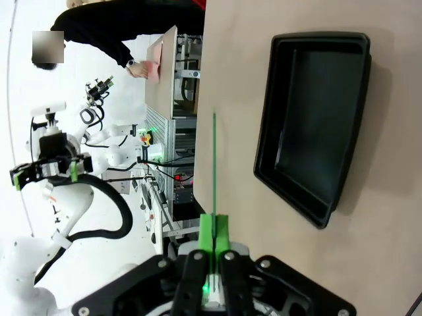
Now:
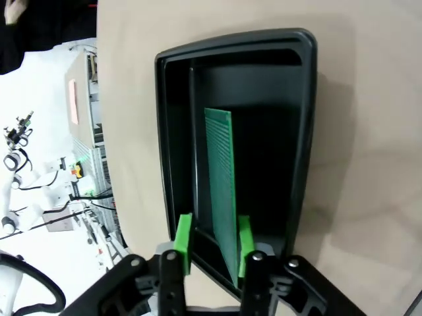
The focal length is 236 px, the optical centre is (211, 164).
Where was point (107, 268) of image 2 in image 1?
[154, 235]
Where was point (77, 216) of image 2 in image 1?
[136, 181]
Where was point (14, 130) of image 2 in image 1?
[95, 88]
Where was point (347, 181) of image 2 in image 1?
[385, 127]
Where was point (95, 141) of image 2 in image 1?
[173, 114]
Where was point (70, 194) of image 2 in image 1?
[138, 156]
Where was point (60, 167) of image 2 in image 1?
[130, 133]
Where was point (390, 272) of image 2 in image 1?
[410, 196]
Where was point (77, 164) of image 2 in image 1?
[148, 132]
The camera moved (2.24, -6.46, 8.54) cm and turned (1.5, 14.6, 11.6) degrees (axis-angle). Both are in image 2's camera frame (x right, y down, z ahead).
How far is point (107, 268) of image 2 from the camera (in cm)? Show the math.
In image 1: (154, 235)
Lens distortion: too large to triangulate
Depth ≈ 171.0 cm
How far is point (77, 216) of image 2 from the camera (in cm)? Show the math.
In image 1: (136, 181)
Lens distortion: too large to triangulate
Depth ≈ 217.3 cm
